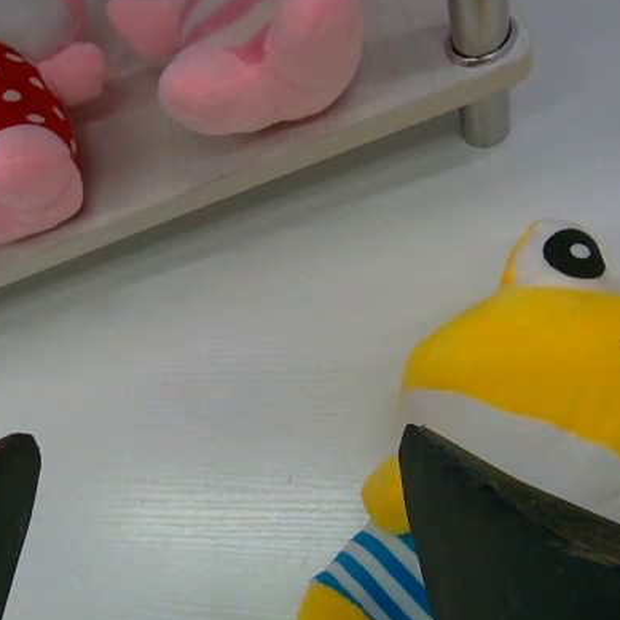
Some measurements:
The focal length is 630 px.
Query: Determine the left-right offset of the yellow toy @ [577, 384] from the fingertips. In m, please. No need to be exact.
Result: 0.11 right
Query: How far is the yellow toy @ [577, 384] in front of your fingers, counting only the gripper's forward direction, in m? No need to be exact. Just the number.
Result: 0.04
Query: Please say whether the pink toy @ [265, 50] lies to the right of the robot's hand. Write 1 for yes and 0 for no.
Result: 1
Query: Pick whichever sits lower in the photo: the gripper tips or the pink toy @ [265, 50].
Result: the gripper tips
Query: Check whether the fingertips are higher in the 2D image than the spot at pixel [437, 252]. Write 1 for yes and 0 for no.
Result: 0
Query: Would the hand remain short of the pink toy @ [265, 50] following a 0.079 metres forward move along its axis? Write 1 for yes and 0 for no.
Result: 1
